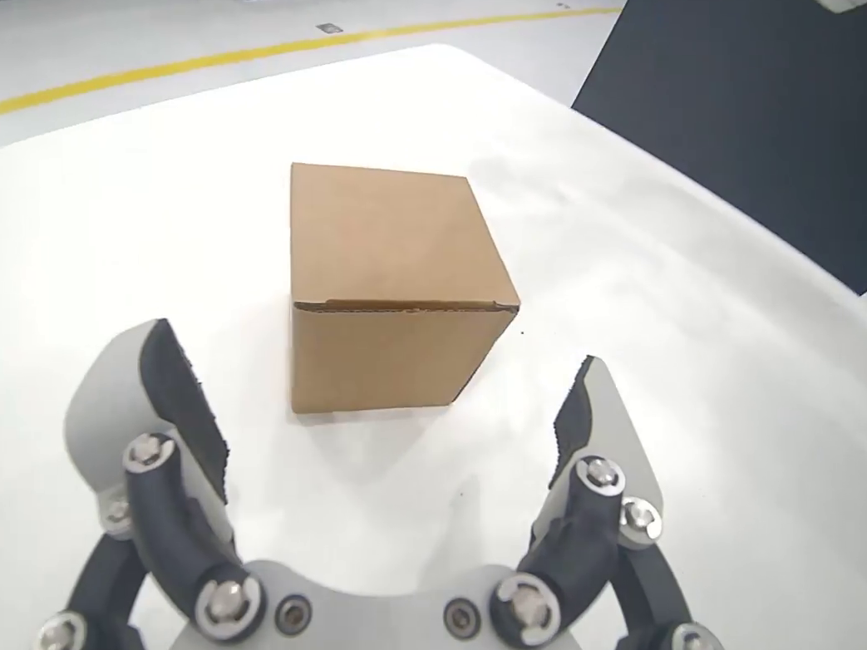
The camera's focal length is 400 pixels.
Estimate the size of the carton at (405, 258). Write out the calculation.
Actual span ≈ 11.0 cm
Edges: (405, 171), (405, 406)
Span in pixels = 406 - 171 = 235 px
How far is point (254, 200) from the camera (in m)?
0.280
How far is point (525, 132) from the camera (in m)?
0.405
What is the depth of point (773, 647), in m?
0.164
